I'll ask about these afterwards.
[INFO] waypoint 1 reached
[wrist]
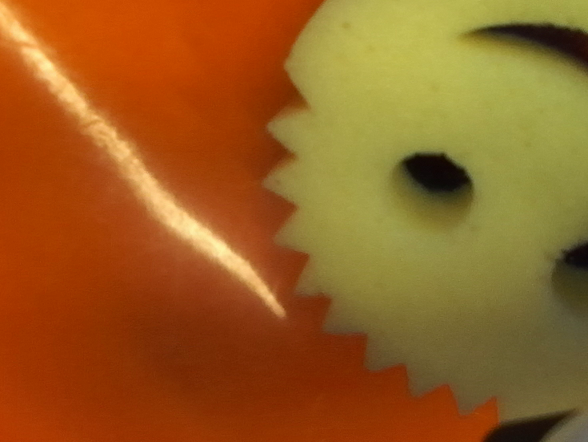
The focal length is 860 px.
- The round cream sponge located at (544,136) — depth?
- 14.5 centimeters.
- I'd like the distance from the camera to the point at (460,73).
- 14.4 centimeters.
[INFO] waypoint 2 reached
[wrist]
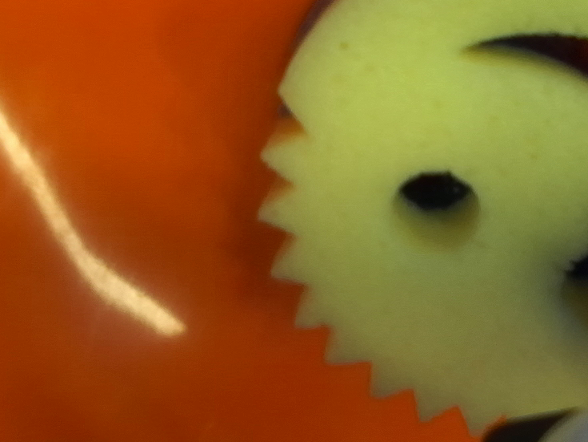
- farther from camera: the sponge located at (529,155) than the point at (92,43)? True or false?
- False.
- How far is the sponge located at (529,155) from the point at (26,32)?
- 10.2 centimeters.
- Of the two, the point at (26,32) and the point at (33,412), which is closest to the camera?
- The point at (26,32).
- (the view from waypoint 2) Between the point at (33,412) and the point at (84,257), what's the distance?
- 4.1 centimeters.
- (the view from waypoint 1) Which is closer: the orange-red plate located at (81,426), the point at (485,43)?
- The point at (485,43).
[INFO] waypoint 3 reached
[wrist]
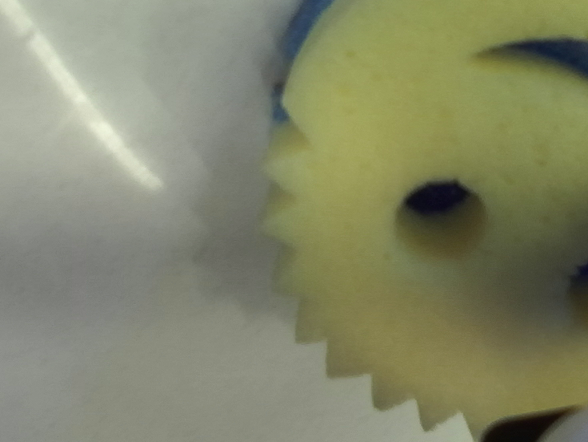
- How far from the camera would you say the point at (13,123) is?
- 16.9 centimeters.
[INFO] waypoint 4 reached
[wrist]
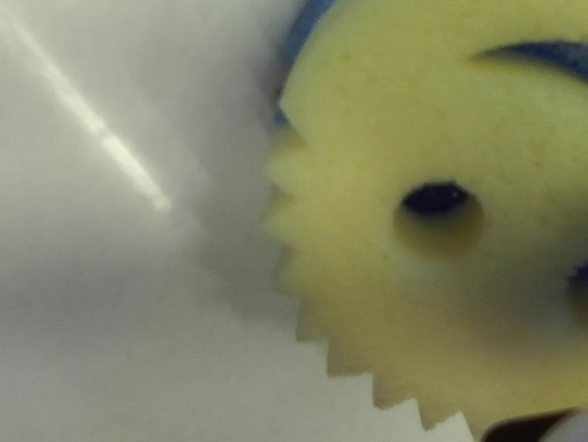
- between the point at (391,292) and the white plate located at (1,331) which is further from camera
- The white plate located at (1,331).
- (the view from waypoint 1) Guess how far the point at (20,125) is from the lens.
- 19.7 centimeters.
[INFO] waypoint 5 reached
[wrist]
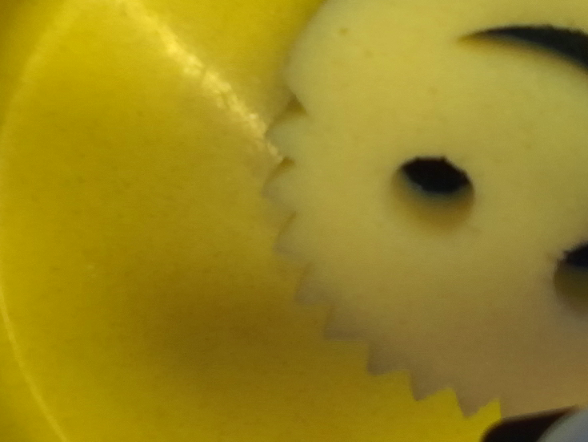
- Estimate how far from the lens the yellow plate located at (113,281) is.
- 21.2 centimeters.
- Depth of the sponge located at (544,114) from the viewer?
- 14.0 centimeters.
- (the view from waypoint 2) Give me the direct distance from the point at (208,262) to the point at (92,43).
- 5.3 centimeters.
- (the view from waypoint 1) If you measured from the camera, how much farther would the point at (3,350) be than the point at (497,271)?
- 5.7 centimeters.
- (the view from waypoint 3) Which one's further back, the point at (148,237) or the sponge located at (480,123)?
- The point at (148,237).
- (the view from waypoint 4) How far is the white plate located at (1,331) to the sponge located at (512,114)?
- 11.6 centimeters.
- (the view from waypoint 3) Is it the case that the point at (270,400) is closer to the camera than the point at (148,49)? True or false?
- False.
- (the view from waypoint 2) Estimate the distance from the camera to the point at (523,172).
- 14.6 centimeters.
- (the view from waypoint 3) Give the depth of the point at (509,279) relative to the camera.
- 15.2 centimeters.
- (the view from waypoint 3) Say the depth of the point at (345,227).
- 14.9 centimeters.
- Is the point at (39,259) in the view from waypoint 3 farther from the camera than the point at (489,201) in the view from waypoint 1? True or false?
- True.
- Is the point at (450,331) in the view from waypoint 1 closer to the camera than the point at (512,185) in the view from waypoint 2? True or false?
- False.
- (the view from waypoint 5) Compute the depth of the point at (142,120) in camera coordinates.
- 19.4 centimeters.
